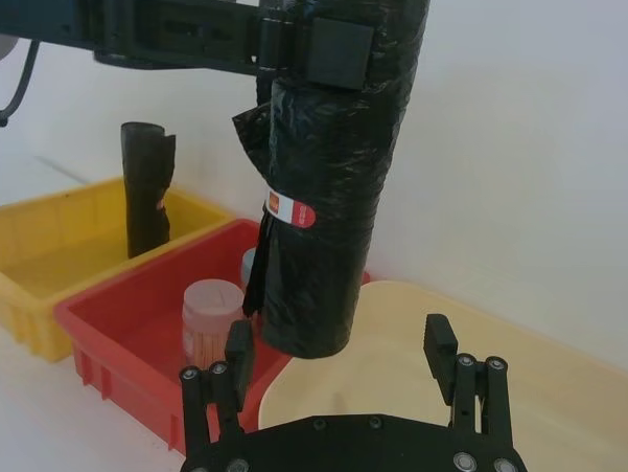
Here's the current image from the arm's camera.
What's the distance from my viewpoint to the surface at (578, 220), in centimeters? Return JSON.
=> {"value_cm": 34.6}
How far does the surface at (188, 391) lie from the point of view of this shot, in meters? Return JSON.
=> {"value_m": 0.139}
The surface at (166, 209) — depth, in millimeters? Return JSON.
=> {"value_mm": 544}
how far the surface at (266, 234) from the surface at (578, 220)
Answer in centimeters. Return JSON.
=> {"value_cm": 30.2}
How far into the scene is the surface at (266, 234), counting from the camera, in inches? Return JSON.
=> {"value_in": 6.6}
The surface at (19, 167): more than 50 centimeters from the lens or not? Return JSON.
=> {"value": true}
